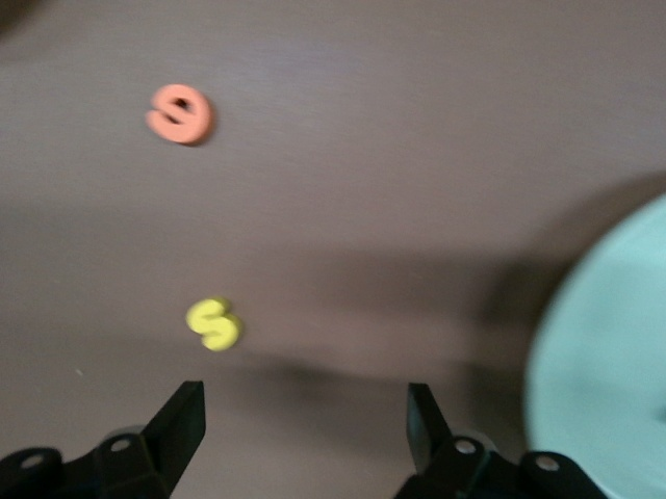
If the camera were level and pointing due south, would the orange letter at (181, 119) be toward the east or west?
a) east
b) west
a
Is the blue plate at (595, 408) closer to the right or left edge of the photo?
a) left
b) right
b
